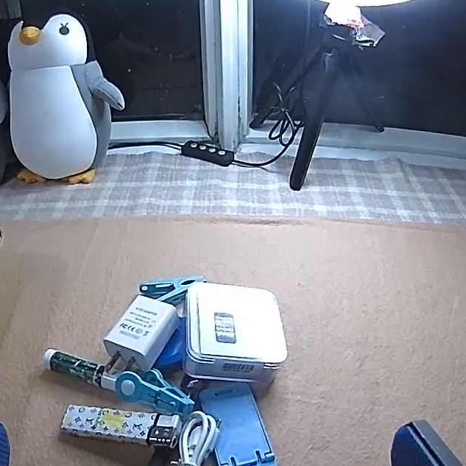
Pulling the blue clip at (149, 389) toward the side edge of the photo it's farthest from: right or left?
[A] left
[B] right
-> B
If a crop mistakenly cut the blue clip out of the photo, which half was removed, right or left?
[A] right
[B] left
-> B
